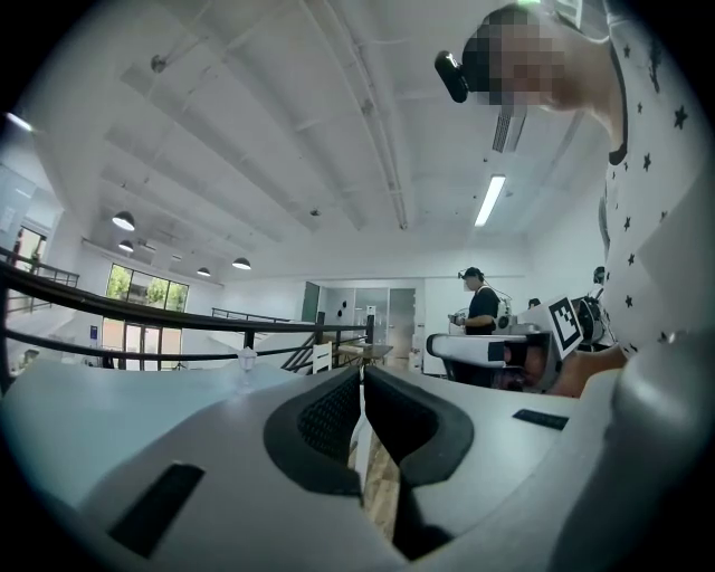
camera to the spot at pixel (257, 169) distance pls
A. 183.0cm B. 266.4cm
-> B
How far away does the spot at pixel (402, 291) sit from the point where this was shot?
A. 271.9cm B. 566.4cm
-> B
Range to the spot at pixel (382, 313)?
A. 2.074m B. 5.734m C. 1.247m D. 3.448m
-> B
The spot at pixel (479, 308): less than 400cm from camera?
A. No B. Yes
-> B
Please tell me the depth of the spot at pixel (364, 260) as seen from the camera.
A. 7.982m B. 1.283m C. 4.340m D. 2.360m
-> C
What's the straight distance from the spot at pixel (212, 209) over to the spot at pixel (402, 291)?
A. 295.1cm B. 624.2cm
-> B
